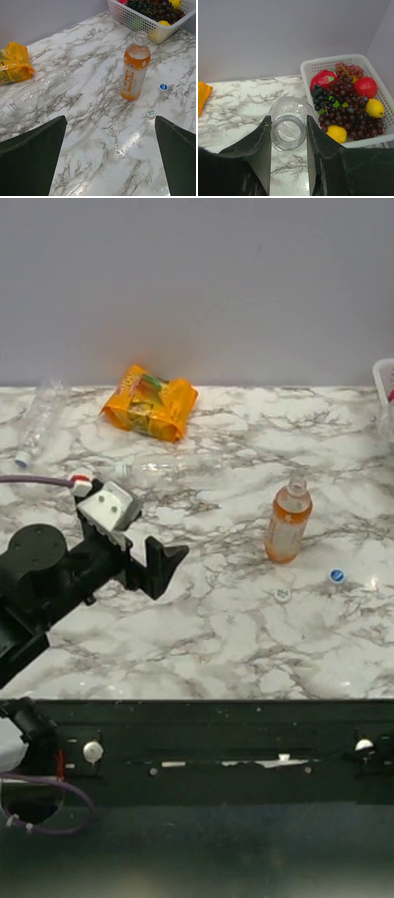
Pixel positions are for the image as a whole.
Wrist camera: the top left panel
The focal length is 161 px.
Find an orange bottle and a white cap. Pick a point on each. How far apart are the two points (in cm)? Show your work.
Orange bottle: at (134, 69), depth ~ 37.7 cm
White cap: at (150, 112), depth ~ 47.3 cm
Gap in the image plane ~ 12.3 cm
Depth gap = 47.3 - 37.7 = 9.6 cm
Total distance = sqrt(gap in the image plane**2 + depth gap**2) = sqrt(12.3**2 + 9.6**2) = 15.6 cm
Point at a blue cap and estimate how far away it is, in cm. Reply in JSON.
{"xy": [163, 87], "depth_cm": 52.1}
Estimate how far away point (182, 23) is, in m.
0.644
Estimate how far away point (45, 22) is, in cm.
61.5
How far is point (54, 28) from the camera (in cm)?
65.9
